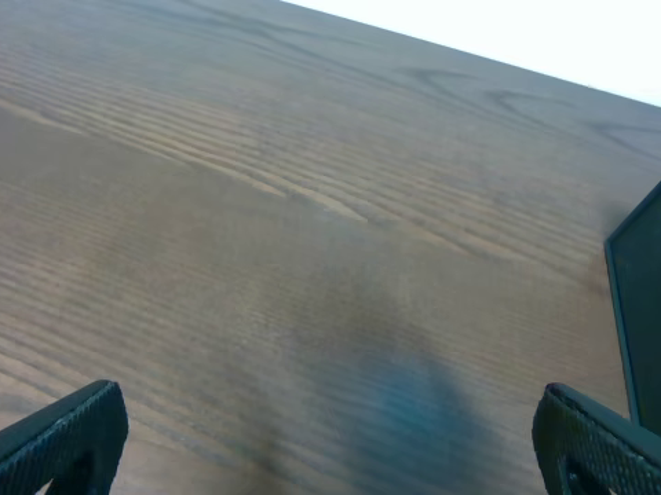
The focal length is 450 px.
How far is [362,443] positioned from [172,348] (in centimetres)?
10.8

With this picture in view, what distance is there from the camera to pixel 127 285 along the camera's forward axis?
25.3 cm

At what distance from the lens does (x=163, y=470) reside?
19.4 cm

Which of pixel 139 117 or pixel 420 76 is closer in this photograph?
pixel 139 117

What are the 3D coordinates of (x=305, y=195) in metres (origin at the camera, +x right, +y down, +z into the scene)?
(-0.019, -0.038, 0.326)

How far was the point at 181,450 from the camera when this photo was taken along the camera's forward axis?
20.1cm

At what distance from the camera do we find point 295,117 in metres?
0.392

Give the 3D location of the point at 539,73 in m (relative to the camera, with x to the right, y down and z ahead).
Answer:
(0.252, -0.211, 0.539)

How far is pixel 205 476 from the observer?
7.70 inches

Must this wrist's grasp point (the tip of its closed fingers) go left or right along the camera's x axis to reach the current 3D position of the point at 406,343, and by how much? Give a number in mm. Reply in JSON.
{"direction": "right", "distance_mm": 46}

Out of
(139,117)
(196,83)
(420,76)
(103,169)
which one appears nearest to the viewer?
(103,169)

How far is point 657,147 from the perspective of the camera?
464 millimetres

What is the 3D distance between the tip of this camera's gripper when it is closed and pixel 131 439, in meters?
0.147

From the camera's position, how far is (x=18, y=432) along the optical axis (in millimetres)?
68

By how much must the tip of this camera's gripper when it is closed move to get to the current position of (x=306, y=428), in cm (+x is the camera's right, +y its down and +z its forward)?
(-1.0, 5.4, 12.1)

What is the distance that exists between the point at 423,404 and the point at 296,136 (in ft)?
0.775

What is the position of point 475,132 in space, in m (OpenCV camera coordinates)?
(0.138, -0.109, 0.424)

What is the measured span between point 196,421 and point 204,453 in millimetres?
15

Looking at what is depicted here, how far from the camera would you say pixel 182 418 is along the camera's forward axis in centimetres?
21.0

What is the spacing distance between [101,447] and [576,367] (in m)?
0.263

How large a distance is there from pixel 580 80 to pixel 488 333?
43.7 cm

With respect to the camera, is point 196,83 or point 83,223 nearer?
point 83,223

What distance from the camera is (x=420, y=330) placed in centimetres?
26.4

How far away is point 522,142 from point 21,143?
1.378 feet

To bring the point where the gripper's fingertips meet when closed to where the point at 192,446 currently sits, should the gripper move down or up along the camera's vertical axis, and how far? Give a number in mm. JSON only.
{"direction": "down", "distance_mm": 57}

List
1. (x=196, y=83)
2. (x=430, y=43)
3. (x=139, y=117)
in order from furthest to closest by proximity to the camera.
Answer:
(x=430, y=43)
(x=196, y=83)
(x=139, y=117)
